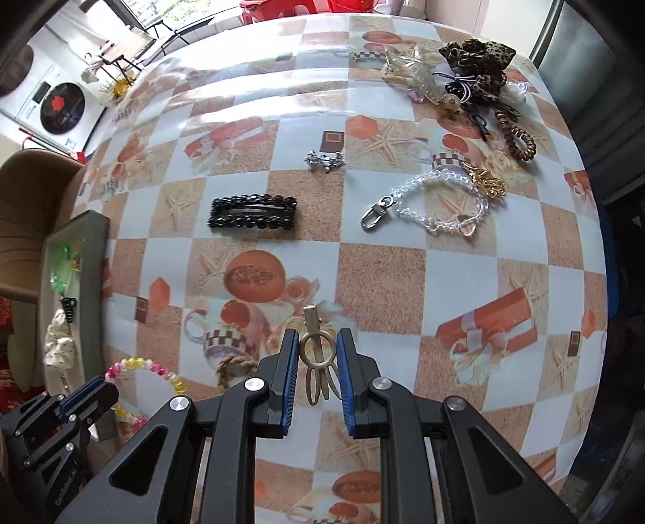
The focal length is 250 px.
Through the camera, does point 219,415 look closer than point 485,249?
Yes

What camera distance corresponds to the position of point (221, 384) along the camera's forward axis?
18.3 cm

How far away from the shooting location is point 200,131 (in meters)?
0.229

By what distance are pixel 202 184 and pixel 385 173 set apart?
0.561 feet

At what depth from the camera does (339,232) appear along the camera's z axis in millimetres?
187

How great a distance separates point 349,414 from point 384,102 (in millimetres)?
259

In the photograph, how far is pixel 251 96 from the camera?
22.5 centimetres

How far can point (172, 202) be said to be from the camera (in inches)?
8.61

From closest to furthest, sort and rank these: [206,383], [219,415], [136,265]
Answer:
1. [219,415]
2. [206,383]
3. [136,265]

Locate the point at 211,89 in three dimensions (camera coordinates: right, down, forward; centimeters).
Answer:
(-14.0, -24.8, 24.1)

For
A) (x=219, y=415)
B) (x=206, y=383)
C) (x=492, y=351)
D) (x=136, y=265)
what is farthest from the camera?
(x=136, y=265)

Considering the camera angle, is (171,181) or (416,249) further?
(171,181)

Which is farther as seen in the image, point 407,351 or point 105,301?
point 105,301

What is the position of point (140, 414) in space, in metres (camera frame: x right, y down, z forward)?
(-0.195, 0.154, 0.192)

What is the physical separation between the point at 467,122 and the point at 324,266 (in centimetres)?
21.0

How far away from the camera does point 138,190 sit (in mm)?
234

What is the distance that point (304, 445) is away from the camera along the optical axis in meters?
0.166

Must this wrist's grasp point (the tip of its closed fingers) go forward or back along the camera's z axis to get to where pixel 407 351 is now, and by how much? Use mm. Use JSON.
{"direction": "forward", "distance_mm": 37}

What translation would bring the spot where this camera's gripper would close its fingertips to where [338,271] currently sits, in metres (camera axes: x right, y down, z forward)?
(0.015, -0.040, 0.053)

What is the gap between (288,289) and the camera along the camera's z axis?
0.612ft

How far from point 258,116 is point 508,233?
0.267 m

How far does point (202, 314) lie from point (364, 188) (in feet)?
0.559

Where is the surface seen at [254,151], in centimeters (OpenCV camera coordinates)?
(-5.8, -11.8, 21.1)

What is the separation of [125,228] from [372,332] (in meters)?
0.289

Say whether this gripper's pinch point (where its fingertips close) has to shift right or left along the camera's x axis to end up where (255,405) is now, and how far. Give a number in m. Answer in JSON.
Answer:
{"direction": "left", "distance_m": 0.021}

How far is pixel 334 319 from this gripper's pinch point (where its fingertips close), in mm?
50

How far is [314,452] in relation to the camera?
0.164 metres
